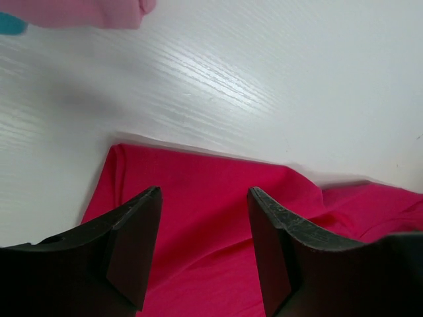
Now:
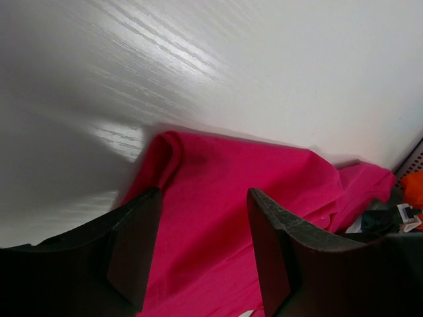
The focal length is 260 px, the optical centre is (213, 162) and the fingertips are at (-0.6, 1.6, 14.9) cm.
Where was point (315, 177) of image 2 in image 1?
[290, 192]
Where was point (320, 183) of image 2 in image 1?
[295, 198]
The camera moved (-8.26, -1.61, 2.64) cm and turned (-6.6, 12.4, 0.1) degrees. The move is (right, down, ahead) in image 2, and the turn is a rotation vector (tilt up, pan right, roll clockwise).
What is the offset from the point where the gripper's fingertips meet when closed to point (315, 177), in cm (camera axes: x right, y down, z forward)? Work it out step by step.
Same point in image 1: (290, 192)
Lens distortion: small
Corrected for the turn = (290, 192) rotated by (6.6, -12.4, -0.1) degrees = (231, 161)
Disparity in x = 231 - 315 = -84 px
Pixels from centre = 231 - 213 = 18 px
Depth = (focal length * move right - pixels from centre * move ahead) / disparity = (260 * (-8.26) - 18 * 2.64) / (-84) = (-2147.6 - 47.52) / (-84) = -2195.12 / (-84) = 26.1 cm
Right of the camera = (x - centre x) * depth / focal length = (315 - 213) * 26.1 / 260 = 10.2 cm
Down from the camera = (y - centre y) * depth / focal length = (177 - 162) * 26.1 / 260 = 1.5 cm
Offset = (right, down, depth) - fingertips = (10.2, 1.5, 26.1) - (-0.6, 1.6, 14.9) = (10.8, -0.1, 11.2) cm
Between the fingers? no
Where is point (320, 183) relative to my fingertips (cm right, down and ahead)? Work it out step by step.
Same point in image 1: (295, 198)
Lens distortion: small
Corrected for the turn = (295, 198) rotated by (6.6, -12.4, -0.1) degrees = (236, 167)
Disparity in x = 236 - 320 = -84 px
Pixels from centre = 236 - 213 = 23 px
Depth = (focal length * move right - pixels from centre * move ahead) / disparity = (260 * (-8.26) - 23 * 2.64) / (-84) = (-2147.6 - 60.72) / (-84) = -2208.32 / (-84) = 26.3 cm
Right of the camera ≈ 11.0 cm
Down from the camera ≈ 2.2 cm
Offset = (right, down, depth) - fingertips = (11.0, 2.2, 26.3) - (-0.6, 1.6, 14.9) = (11.6, 0.6, 11.4) cm
Between the fingers? no
